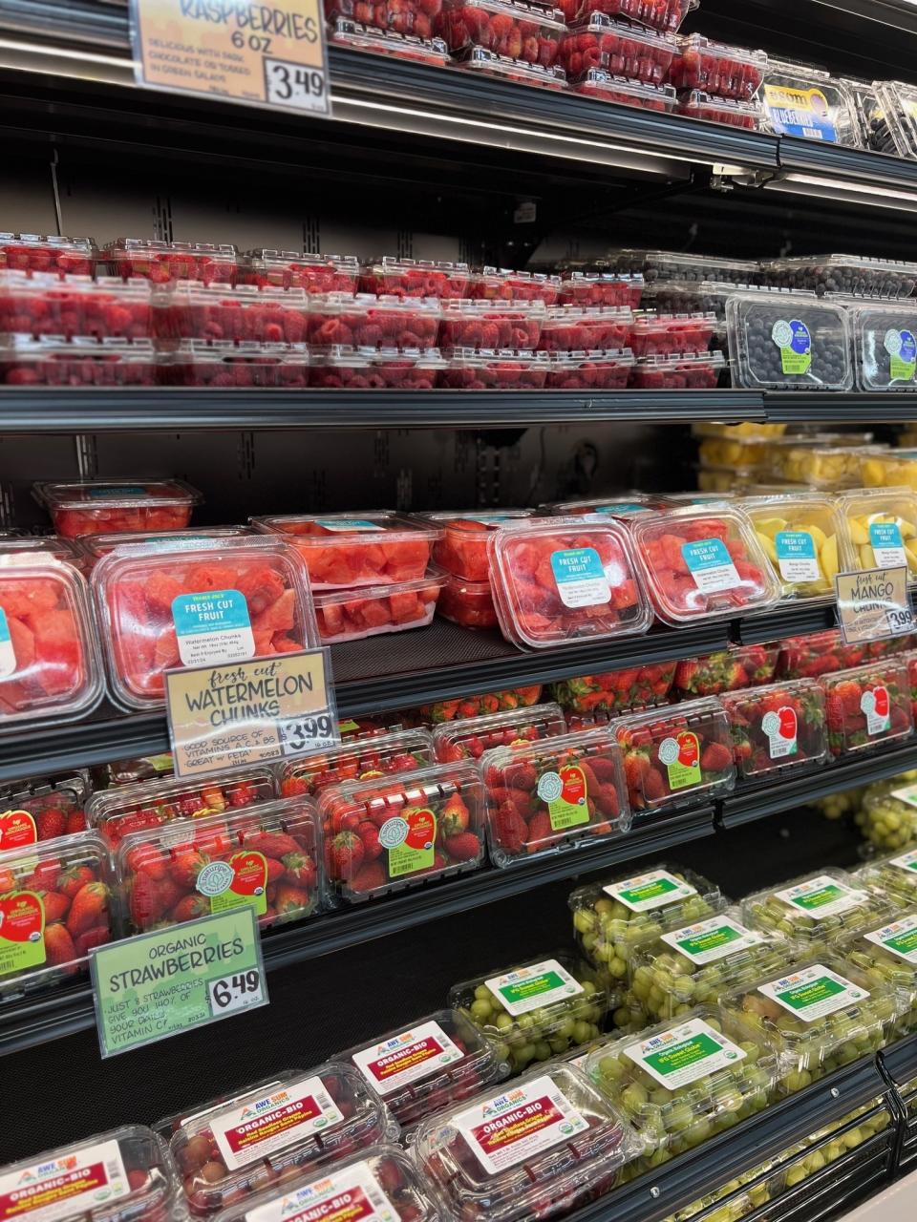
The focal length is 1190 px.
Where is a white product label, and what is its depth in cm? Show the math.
Pixel: (519, 1125)
Opposite edges: (466, 1140), (573, 1107)
Span in pixels = √((573 − 466)² + (1140 − 1107)²) = 112 px
Actual span ≈ 9.3 cm
Distance = focal length × actual span / span in pixels = 1190 × 9.3 / 112 = 98.8 cm
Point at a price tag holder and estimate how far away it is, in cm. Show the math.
Pixel: (176, 979)
Opposite edges: (95, 1013), (261, 945)
Span in pixels = √((261 − 95)² + (1013 − 945)²) = 179 px
Actual span ≈ 13.8 cm
Distance = focal length × actual span / span in pixels = 1190 × 13.8 / 179 = 91.7 cm
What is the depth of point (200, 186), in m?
1.21
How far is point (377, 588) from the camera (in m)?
1.07
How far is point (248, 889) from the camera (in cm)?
98.5
